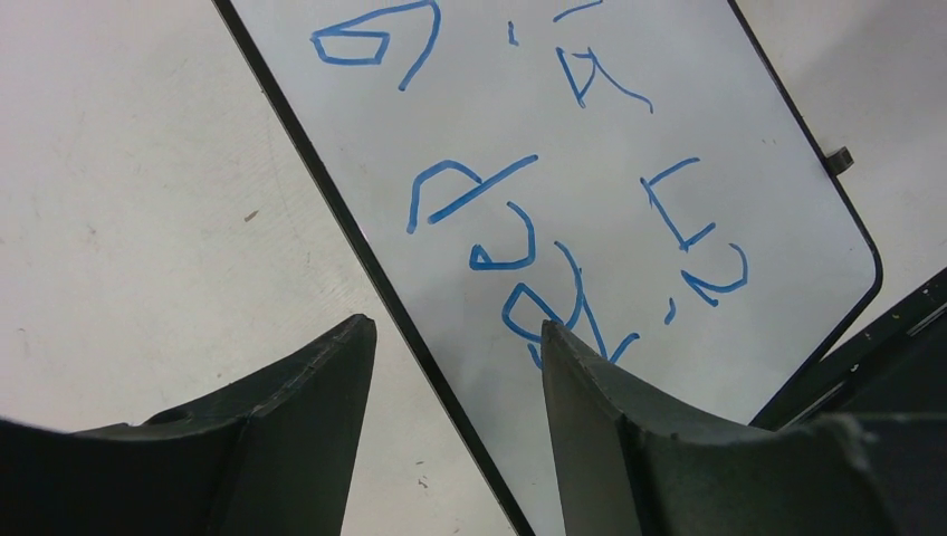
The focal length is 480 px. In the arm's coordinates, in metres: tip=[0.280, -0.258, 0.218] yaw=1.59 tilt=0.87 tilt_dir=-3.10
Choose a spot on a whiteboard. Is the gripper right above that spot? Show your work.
Whiteboard: at (573, 178)
Where the gripper would land: (461, 315)
Offset right in the image ≈ 0.050 m
Offset up in the image ≈ 0.062 m
Image right, in the arm's axes = (cos(yaw), sin(yaw)) = (cos(1.59), sin(1.59)) = (-0.019, 1.000)
Image up, in the arm's axes = (-sin(yaw), cos(yaw)) = (-1.000, -0.019)
Move = offset right · image right + offset up · image up = 0.050 · (-0.019, 1.000) + 0.062 · (-1.000, -0.019) = (-0.063, 0.049) m
Goal = tip + move = (0.280, -0.258) + (-0.063, 0.049) = (0.217, -0.209) m
Length of the move = √((-0.063)² + 0.049²) = 0.080 m
Lined up (within 0.02 m)? 0.080 ≥ 0.02, so no
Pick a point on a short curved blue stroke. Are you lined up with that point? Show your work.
Short curved blue stroke: at (336, 30)
Where the gripper would land: (461, 315)
Offset right in the image ≈ -0.053 m
Offset up in the image ≈ 0.116 m
Image right, in the arm's axes = (cos(yaw), sin(yaw)) = (cos(1.59), sin(1.59)) = (-0.019, 1.000)
Image up, in the arm's axes = (-sin(yaw), cos(yaw)) = (-1.000, -0.019)
Move = offset right · image right + offset up · image up = -0.053 · (-0.019, 1.000) + 0.116 · (-1.000, -0.019) = (-0.115, -0.055) m
Goal = tip + move = (0.280, -0.258) + (-0.115, -0.055) = (0.165, -0.313) m
Length of the move = √((-0.115)² + (-0.055)²) = 0.127 m
Lined up (within 0.02 m)? 0.127 ≥ 0.02, so no
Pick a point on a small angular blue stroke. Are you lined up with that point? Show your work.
Small angular blue stroke: at (481, 262)
Where the gripper would land: (461, 315)
Offset right in the image ≈ 0.007 m
Offset up in the image ≈ 0.021 m
Image right, in the arm's axes = (cos(yaw), sin(yaw)) = (cos(1.59), sin(1.59)) = (-0.019, 1.000)
Image up, in the arm's axes = (-sin(yaw), cos(yaw)) = (-1.000, -0.019)
Move = offset right · image right + offset up · image up = 0.007 · (-0.019, 1.000) + 0.021 · (-1.000, -0.019) = (-0.021, 0.007) m
Goal = tip + move = (0.280, -0.258) + (-0.021, 0.007) = (0.259, -0.251) m
Length of the move = √((-0.021)² + 0.007²) = 0.022 m
Lined up (within 0.02 m)? 0.022 ≥ 0.02, so no
